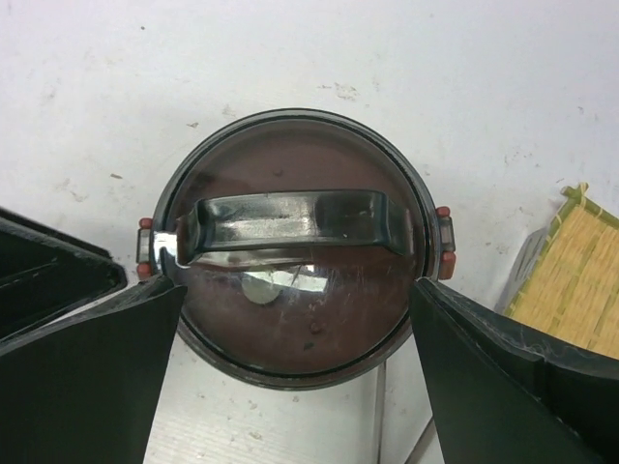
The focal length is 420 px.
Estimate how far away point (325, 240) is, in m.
0.158
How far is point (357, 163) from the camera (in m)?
0.213
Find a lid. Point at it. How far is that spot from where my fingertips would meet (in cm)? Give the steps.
Where the fingertips would meet: pixel (292, 283), depth: about 14.9 cm
Lid: pixel (290, 207), depth: about 16.1 cm
Forward = object depth - fingertip depth = 16.1 - 14.9 = 1.2 cm
Right of the fingertips: about -0.1 cm
Down from the fingertips: about -2.7 cm
Distance = sqrt(forward^2 + right^2 + down^2) = sqrt(1.2^2 + (-0.1)^2 + (-2.7)^2) = 3.0 cm
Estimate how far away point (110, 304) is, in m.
0.112
